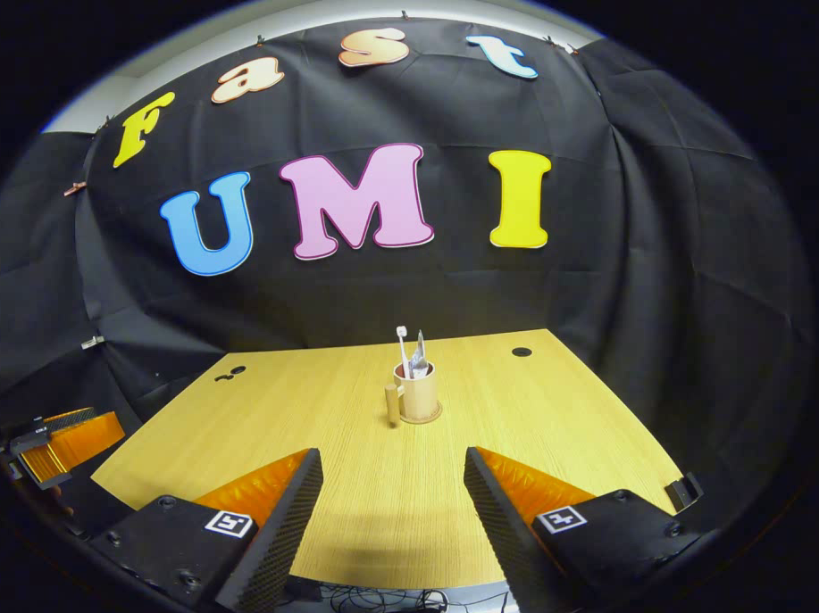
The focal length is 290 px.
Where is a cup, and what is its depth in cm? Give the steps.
Position in the image: (412, 395)
Endpoints: (385, 393), (436, 393)
Size in pixels = 436 − 385 = 51 px
Actual size ≈ 9.3 cm
Distance from the camera = focal length × actual size / size in pixels = 290 × 9.3 / 51 = 52.9 cm
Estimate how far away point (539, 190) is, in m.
0.590
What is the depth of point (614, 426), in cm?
36.9
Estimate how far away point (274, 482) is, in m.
0.106
